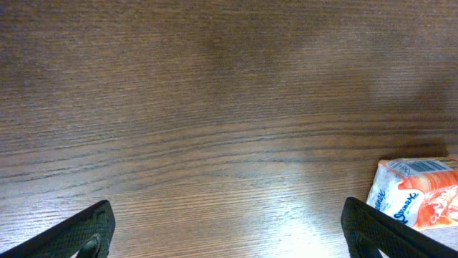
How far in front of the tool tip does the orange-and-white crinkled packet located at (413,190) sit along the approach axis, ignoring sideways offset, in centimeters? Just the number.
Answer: 5.9
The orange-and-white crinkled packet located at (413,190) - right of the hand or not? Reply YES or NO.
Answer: YES.
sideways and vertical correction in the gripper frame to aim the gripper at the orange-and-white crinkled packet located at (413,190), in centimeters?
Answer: 13.4 right; 4.0 down
